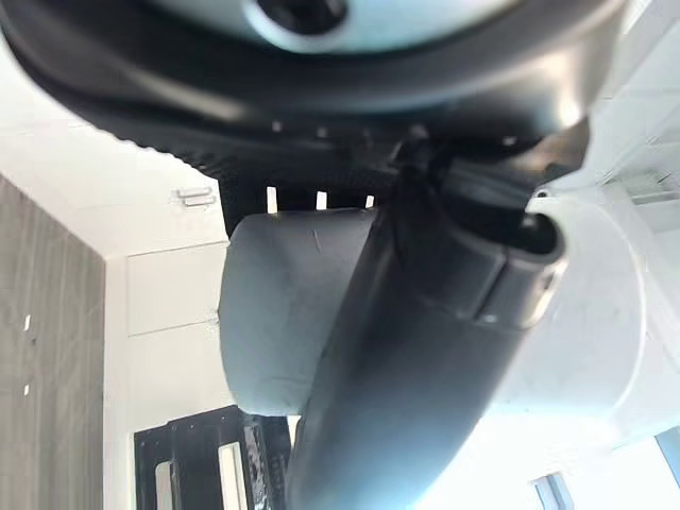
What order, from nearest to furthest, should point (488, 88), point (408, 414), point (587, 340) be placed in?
point (488, 88) < point (408, 414) < point (587, 340)

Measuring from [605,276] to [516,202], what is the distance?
63mm

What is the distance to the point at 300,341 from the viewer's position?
98mm

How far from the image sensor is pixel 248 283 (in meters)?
0.104

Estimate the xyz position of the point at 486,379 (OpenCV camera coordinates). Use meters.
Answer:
(0.030, 0.025, 0.073)

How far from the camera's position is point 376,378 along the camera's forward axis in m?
0.072

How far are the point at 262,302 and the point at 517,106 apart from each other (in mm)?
83

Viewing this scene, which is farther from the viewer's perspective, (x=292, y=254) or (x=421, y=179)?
(x=292, y=254)

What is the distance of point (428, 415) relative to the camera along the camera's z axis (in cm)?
7.6

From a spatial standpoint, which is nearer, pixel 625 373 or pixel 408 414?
pixel 408 414

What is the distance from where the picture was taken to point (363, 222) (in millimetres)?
110

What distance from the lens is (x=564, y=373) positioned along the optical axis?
101mm

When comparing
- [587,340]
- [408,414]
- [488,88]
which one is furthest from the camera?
[587,340]

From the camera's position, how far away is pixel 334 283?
9.9 cm

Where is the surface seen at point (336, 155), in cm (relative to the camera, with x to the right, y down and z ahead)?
(-0.4, -2.1, 6.0)

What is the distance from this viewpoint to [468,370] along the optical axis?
7.1 cm

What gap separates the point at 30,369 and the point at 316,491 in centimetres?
144.3

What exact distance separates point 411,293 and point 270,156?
39 millimetres

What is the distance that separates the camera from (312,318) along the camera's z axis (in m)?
0.097

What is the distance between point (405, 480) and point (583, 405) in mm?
63

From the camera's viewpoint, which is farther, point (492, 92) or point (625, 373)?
point (625, 373)

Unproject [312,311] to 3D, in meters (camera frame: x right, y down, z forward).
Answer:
(-0.013, 0.013, 0.098)
